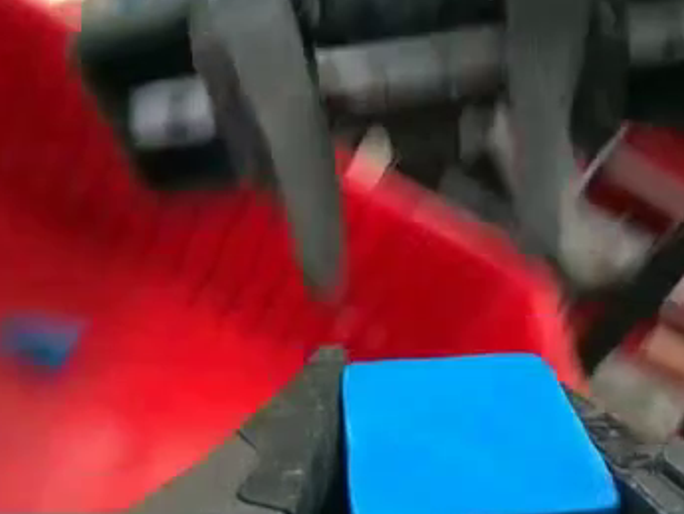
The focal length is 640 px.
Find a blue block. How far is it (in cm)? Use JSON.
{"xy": [482, 497], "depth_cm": 6.6}
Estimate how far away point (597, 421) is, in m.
0.079
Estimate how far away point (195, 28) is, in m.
0.162
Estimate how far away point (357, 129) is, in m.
0.198
